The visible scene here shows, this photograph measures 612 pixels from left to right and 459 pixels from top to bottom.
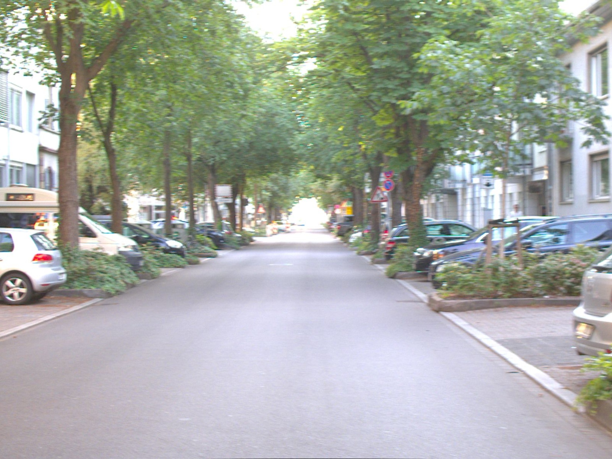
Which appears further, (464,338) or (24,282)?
(24,282)

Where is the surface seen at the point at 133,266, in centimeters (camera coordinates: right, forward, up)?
(-408, 3101, -86)

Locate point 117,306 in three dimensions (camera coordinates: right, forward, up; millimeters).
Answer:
(-3599, 24997, -1469)

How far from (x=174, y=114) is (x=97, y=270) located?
12.8 metres

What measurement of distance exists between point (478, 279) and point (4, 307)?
9.04m

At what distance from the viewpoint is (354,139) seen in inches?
2406

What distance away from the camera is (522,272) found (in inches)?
866

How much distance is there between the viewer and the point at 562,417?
411 inches

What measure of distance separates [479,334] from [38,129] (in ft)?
118

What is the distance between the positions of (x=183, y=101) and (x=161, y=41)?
638cm

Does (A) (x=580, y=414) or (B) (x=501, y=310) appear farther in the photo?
(B) (x=501, y=310)

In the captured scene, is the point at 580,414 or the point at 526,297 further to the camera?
the point at 526,297

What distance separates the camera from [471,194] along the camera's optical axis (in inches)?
3092

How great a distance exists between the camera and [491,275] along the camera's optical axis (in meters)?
22.0

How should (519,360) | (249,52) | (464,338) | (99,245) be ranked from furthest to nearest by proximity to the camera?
(249,52), (99,245), (464,338), (519,360)

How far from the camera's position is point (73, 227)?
97.5 ft

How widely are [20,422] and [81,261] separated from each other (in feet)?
64.1

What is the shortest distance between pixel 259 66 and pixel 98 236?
14772mm

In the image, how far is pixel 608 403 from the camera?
387 inches

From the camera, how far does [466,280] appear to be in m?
22.4

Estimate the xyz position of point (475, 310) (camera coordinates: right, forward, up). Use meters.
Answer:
(2.80, 21.64, -1.33)

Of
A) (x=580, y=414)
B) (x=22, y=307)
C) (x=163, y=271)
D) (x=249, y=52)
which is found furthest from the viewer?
(x=249, y=52)

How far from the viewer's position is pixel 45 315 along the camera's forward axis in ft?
74.0
